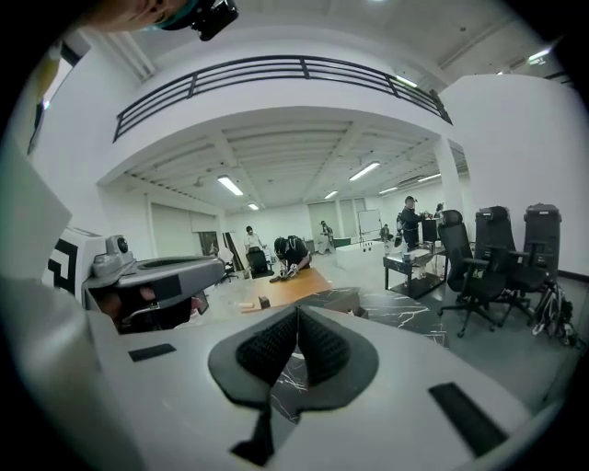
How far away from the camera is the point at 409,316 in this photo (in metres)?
0.464

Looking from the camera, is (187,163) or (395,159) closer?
(187,163)

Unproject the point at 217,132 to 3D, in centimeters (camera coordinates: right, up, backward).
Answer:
(-90.5, 118.9, -122.5)

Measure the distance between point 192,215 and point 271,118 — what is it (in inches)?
160.51

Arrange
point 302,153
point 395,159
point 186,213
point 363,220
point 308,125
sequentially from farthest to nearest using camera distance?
point 363,220
point 186,213
point 395,159
point 302,153
point 308,125

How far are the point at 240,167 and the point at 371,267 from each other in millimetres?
4001

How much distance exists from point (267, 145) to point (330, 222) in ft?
12.589

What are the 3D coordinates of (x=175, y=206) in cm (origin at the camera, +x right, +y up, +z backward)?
(-304.4, 76.0, -276.9)

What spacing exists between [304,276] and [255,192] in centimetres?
308.9

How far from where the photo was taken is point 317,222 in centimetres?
526.3

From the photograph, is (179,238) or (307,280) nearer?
(307,280)

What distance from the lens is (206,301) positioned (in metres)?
2.713

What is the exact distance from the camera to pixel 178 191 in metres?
2.772

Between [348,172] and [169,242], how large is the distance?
16.905ft

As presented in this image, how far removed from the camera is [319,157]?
2690 mm

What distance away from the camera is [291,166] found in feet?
9.568

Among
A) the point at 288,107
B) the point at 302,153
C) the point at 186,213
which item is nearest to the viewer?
the point at 288,107

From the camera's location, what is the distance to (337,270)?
12.746 ft

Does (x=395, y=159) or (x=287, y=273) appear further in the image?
(x=395, y=159)

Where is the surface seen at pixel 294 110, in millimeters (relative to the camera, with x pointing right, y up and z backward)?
(-37, 1256, -1105)

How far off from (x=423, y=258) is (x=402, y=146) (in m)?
2.411

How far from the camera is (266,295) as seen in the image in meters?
1.510

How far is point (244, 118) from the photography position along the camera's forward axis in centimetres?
108.1
